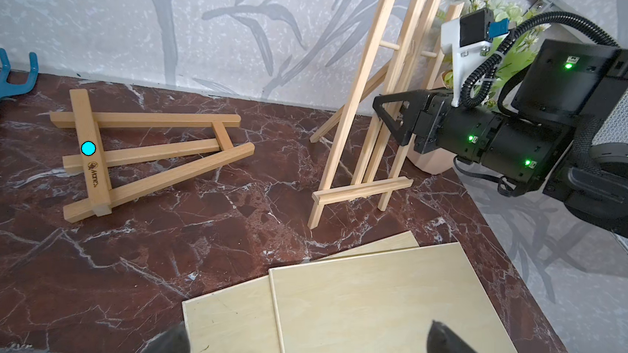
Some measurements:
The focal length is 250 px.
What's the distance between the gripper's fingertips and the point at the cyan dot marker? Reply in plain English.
Close to 388mm.
